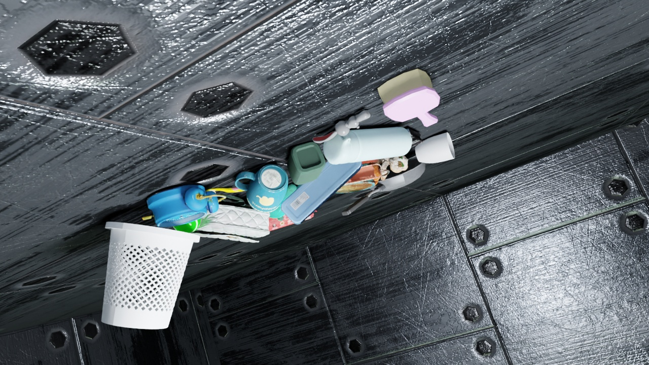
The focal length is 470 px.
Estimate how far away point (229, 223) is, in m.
1.136
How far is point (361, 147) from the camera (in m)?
0.925
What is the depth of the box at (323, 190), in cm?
103.7
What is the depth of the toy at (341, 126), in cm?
85.4
